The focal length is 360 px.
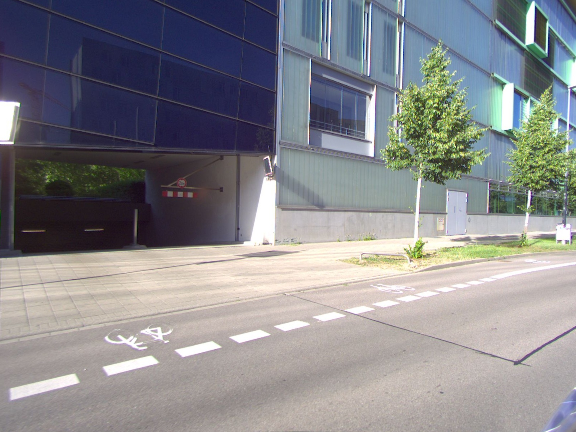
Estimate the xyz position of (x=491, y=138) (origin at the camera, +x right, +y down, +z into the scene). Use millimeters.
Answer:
(14464, -5309, 24874)

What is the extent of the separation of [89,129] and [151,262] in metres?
3.89

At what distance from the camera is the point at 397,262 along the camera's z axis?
10.9 metres

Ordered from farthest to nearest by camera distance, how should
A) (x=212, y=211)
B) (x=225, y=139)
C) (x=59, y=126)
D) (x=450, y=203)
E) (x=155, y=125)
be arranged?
(x=450, y=203) → (x=212, y=211) → (x=225, y=139) → (x=155, y=125) → (x=59, y=126)

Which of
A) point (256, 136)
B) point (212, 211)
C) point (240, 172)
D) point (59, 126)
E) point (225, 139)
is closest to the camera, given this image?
point (59, 126)

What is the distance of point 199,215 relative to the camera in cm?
1831

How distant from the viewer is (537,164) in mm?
16559

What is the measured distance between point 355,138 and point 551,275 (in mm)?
9372

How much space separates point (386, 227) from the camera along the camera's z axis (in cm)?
1752

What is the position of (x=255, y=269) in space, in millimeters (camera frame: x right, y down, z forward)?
(-783, 1258, 8709)

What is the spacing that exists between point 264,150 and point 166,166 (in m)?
11.1

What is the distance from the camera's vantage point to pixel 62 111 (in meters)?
9.24

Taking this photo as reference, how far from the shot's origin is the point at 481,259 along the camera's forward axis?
1225 cm

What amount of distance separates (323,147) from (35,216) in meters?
17.4

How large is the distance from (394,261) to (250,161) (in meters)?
6.76

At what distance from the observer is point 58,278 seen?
23.1ft

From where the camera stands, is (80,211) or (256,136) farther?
(80,211)

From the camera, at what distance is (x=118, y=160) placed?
19694 mm

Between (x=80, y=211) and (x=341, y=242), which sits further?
(x=80, y=211)

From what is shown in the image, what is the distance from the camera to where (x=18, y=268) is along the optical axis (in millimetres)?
7696

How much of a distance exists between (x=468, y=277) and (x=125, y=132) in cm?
992

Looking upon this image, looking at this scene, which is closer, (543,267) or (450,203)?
(543,267)

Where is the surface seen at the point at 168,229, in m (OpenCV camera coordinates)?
(-7.25, 0.76, 21.96)
